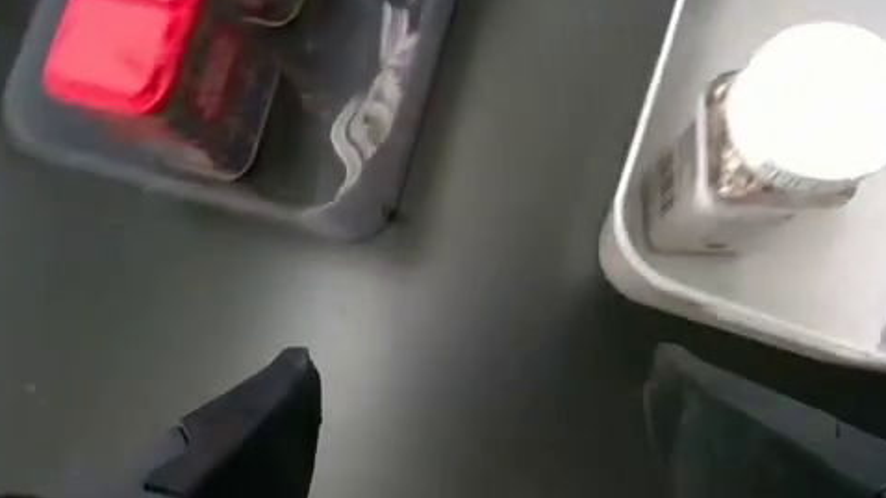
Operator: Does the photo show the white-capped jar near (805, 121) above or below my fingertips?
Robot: Above.
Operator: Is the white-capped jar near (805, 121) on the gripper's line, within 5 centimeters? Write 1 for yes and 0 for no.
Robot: 0
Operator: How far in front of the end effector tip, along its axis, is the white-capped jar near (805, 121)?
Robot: Around 6.9 centimeters.
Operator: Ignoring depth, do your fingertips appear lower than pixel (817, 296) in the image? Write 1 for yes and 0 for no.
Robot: 1.
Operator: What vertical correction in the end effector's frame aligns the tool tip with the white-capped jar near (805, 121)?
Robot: Up by 4.0 centimeters.
